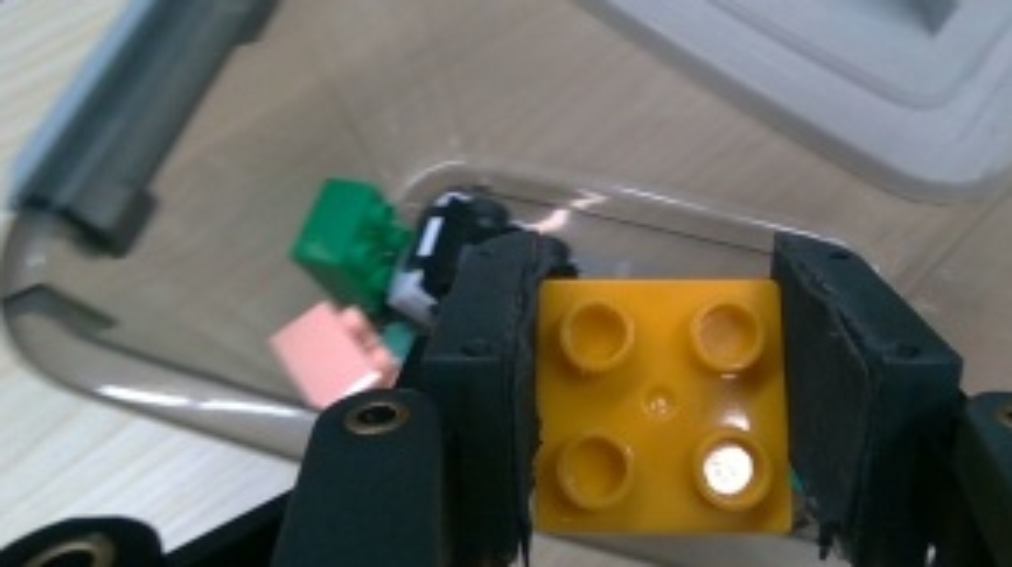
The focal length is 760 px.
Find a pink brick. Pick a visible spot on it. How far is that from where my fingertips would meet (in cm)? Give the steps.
Where the fingertips would meet: at (656, 309), depth ≈ 11.4 cm
Pink brick: at (327, 355), depth ≈ 21.0 cm
Ahead = object depth - fingertip depth = 21.0 - 11.4 = 9.6 cm
Right of the fingertips ≈ -8.3 cm
Down from the fingertips ≈ 1.9 cm
Straight-line distance = sqrt(ahead^2 + right^2 + down^2) = sqrt(9.6^2 + (-8.3)^2 + 1.9^2) = 12.8 cm
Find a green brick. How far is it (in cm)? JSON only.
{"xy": [348, 239], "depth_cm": 24.9}
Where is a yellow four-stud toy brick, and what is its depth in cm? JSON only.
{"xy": [660, 407], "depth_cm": 10.1}
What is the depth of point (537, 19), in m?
0.256
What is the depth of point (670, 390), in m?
0.101
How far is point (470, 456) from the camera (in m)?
0.075
